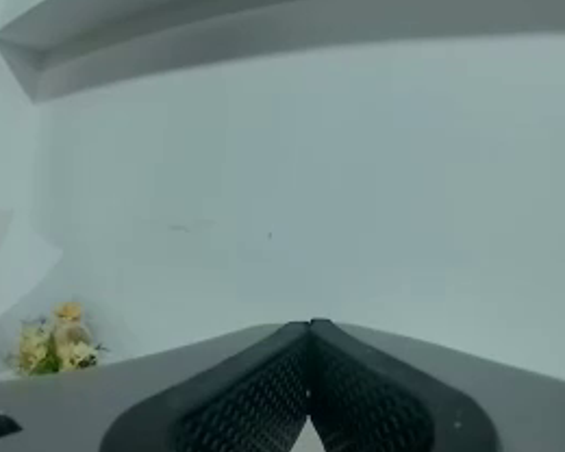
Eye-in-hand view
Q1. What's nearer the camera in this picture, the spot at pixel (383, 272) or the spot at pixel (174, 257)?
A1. spot at pixel (383, 272)

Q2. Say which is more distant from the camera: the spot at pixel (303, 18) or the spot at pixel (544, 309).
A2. spot at pixel (303, 18)

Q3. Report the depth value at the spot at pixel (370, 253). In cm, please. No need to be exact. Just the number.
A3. 43

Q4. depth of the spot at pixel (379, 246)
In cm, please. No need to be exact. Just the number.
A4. 43

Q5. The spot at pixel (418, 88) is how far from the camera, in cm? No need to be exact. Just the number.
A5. 39

